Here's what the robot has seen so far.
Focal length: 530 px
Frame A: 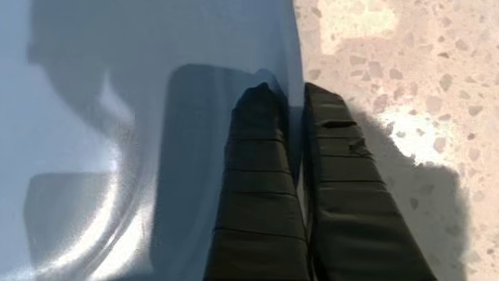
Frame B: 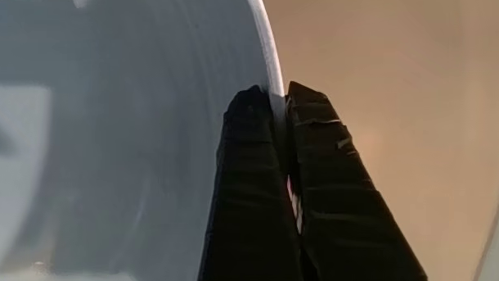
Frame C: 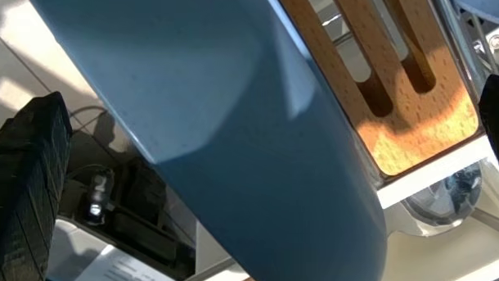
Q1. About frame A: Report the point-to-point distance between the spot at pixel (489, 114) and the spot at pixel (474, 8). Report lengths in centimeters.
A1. 2.9 cm

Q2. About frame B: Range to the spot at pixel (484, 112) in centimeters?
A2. 28.2 cm

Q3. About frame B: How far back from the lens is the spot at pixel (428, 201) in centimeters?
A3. 31.5 cm

